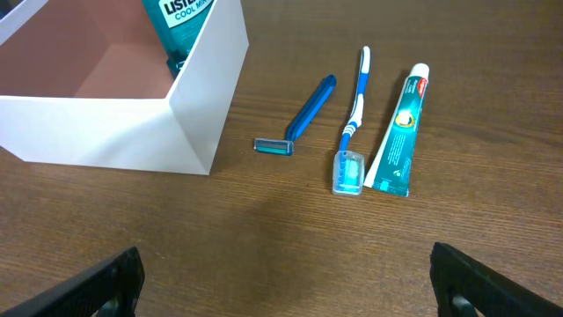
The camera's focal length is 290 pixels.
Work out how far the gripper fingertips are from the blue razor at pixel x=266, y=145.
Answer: approx. 17.4 cm
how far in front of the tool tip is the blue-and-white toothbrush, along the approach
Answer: approx. 13.7 cm
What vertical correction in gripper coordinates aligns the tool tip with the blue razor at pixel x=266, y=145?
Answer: down: 2.8 cm
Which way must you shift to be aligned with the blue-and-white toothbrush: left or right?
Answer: right
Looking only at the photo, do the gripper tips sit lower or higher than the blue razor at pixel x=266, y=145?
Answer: lower
